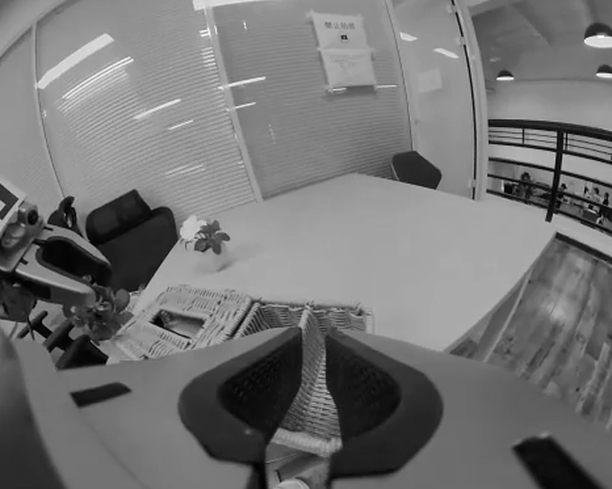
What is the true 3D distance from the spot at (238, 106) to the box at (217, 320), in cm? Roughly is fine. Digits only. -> 101
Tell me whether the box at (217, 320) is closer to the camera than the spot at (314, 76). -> Yes.
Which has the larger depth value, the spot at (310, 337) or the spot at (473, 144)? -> spot at (473, 144)
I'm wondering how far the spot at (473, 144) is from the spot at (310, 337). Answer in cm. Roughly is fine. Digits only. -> 227
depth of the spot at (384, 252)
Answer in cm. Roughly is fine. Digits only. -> 39
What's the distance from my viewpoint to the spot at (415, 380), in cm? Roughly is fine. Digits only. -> 6
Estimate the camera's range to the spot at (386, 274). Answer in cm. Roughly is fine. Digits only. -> 34
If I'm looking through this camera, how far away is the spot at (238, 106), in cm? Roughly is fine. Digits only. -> 83
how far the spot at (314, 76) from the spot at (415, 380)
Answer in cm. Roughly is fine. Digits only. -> 124
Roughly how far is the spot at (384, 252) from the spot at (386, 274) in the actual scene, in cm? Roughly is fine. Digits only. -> 7
